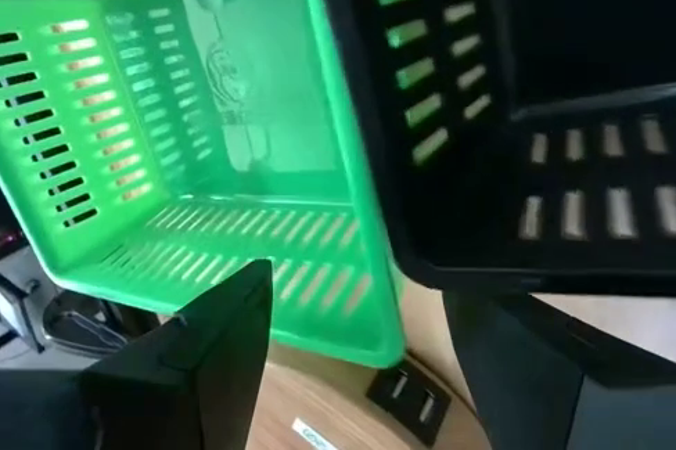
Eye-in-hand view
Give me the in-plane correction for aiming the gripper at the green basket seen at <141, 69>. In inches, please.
Left by 4.1 inches; up by 1.7 inches.
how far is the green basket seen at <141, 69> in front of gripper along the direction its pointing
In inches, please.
5.6 inches.
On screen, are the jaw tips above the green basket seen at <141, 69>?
No.
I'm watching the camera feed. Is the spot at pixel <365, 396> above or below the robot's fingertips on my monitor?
Below.
